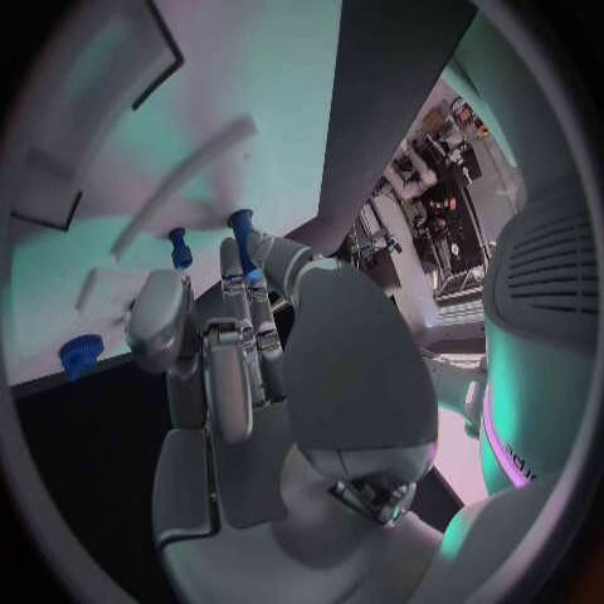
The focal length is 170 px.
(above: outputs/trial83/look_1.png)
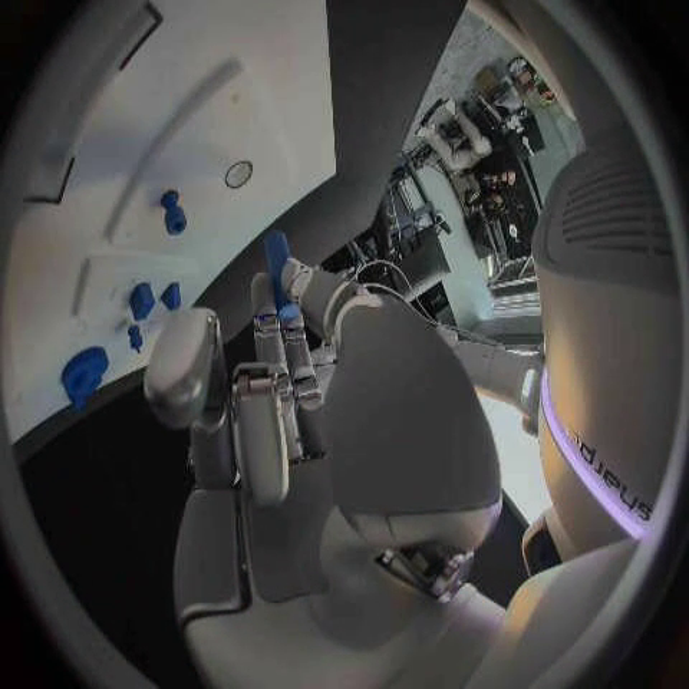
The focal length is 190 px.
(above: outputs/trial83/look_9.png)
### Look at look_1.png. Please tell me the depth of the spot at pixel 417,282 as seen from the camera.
approximately 255.2 cm

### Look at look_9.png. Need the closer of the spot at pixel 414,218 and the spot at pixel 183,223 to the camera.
the spot at pixel 183,223

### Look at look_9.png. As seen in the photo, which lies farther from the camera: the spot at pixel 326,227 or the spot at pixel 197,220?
the spot at pixel 326,227

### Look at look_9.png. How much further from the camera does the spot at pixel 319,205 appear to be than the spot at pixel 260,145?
approximately 15.2 cm

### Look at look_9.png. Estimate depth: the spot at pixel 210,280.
approximately 21.0 cm

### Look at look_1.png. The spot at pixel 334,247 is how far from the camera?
approximately 52.3 cm

